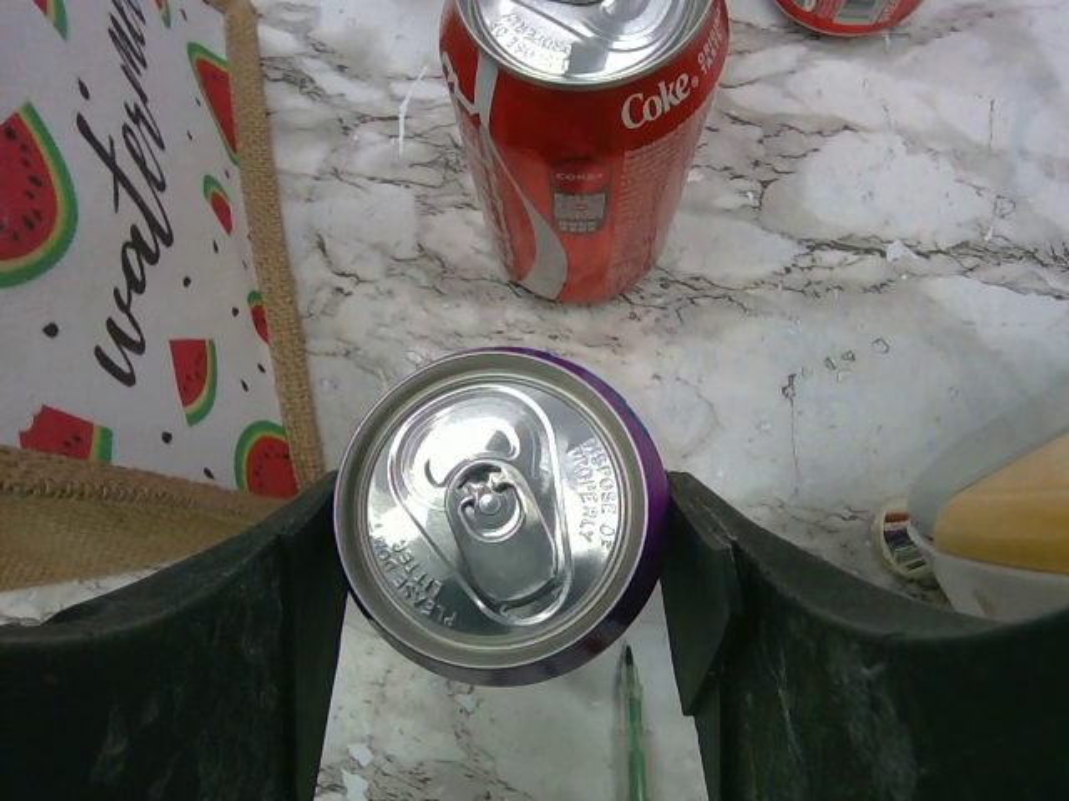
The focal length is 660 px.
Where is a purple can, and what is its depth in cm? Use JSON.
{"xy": [503, 493], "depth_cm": 11.6}
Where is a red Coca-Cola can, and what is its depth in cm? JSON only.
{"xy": [585, 95], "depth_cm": 13.1}
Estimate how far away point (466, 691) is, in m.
0.213
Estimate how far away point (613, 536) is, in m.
0.115
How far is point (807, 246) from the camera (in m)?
0.238
